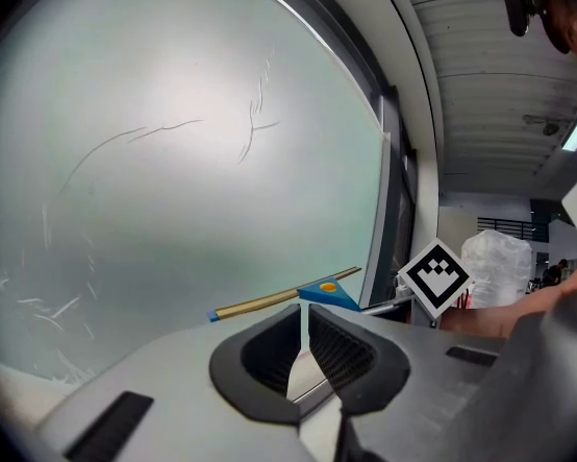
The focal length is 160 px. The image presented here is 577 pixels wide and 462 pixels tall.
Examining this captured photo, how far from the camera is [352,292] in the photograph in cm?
71.1

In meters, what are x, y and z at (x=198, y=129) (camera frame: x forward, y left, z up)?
(0.242, 0.169, 0.184)

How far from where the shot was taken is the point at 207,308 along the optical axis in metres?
0.29

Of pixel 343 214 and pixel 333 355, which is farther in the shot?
pixel 343 214

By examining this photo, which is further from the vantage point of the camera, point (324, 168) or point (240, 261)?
point (324, 168)

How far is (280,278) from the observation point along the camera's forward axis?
404 mm

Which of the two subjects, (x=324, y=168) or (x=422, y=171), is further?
(x=422, y=171)

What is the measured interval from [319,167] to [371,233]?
0.53 m

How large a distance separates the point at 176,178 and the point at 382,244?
2.988 ft

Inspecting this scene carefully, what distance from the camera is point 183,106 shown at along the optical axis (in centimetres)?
21.5

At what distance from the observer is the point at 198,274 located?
0.27 meters

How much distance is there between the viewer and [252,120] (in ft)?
1.00

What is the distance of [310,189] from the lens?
44.6 centimetres

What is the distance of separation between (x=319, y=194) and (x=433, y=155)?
6.366ft

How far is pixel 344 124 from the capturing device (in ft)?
1.76

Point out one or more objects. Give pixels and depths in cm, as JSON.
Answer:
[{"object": "squeegee", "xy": [305, 294], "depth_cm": 22.6}]

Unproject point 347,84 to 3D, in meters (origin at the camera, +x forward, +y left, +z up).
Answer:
(0.538, -0.259, 0.684)

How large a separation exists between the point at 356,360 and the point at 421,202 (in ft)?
6.41
